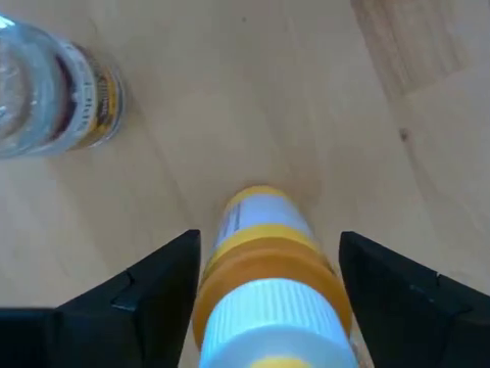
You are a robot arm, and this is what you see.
Could you estimate how far the lid at pixel x=273, y=326 is from the fingertips of the gripper in mm? Leave out the unit.
57
